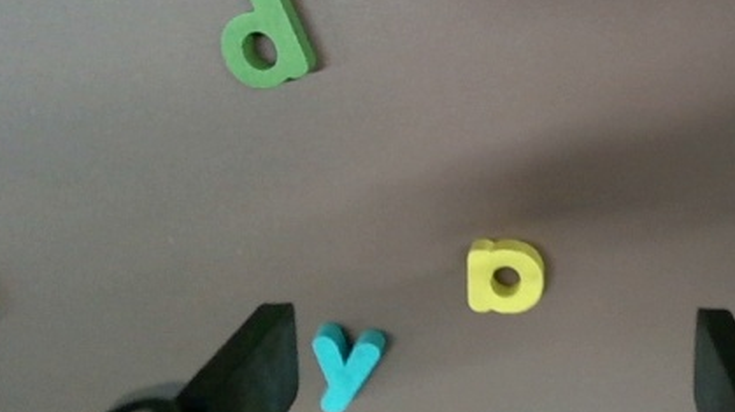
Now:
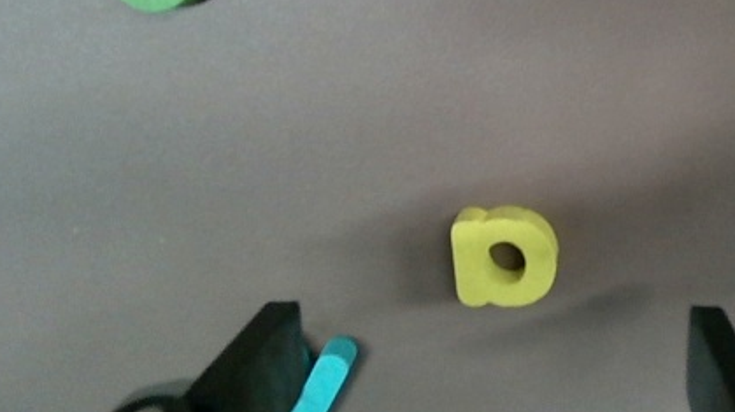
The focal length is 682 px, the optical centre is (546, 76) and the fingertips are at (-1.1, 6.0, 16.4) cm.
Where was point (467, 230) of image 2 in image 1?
[479, 257]
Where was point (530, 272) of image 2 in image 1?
[523, 288]
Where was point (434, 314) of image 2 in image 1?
[450, 312]
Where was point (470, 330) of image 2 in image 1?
[478, 326]
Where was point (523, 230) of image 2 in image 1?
[520, 258]
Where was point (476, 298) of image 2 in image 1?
[482, 306]
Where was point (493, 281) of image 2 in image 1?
[496, 294]
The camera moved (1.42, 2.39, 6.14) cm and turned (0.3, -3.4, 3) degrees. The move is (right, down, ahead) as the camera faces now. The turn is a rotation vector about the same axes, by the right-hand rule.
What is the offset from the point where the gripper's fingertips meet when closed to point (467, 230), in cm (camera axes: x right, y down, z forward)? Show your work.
In image 1: (479, 257)
Lens distortion: small
Without the rotation = (479, 257) rotated by (-0.3, 3.4, -3) degrees = (529, 262)
Shift in x = 529 - 467 = 62 px
Pixels from centre = 529 - 546 = -17 px
Depth = (focal length * move right - pixels from centre * move ahead) / shift = (682 * 1.42 - (-17) * 6.14) / 62 = (968.44 - (-104.38)) / 62 = 1072.82 / 62 = 17.3 cm
Right of the camera = (x - centre x) * depth / focal length = (467 - 546) * 17.3 / 682 = -2.0 cm
Down from the camera = (y - centre y) * depth / focal length = (230 - 76) * 17.3 / 682 = 3.9 cm
Offset = (right, down, depth) - fingertips = (-2.0, 3.9, 17.3) - (-1.1, 6.0, 16.4) = (-0.9, -2.1, 0.9) cm
Between the fingers? no
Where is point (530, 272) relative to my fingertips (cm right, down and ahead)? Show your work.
In image 1: (523, 288)
Lens distortion: small
Without the rotation = (523, 288) rotated by (-0.3, 3.4, -3) degrees = (575, 292)
Shift in x = 575 - 530 = 45 px
Pixels from centre = 575 - 546 = 29 px
Depth = (focal length * move right - pixels from centre * move ahead) / shift = (682 * 1.42 - 29 * 6.14) / 45 = (968.44 - 178.06) / 45 = 790.38 / 45 = 17.6 cm
Right of the camera = (x - centre x) * depth / focal length = (530 - 546) * 17.6 / 682 = -0.4 cm
Down from the camera = (y - centre y) * depth / focal length = (272 - 76) * 17.6 / 682 = 5.1 cm
Offset = (right, down, depth) - fingertips = (-0.4, 5.1, 17.6) - (-1.1, 6.0, 16.4) = (0.7, -0.9, 1.2) cm
Between the fingers? maybe
